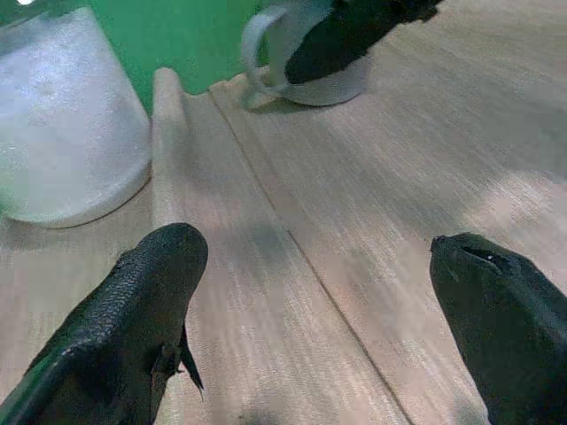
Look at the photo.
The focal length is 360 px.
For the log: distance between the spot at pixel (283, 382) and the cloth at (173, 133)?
around 0.181 m
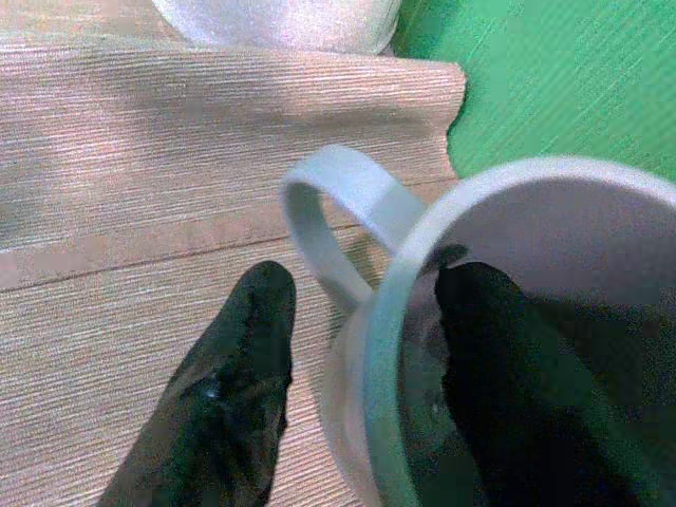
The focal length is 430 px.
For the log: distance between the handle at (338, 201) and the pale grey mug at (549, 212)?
around 0.042 m
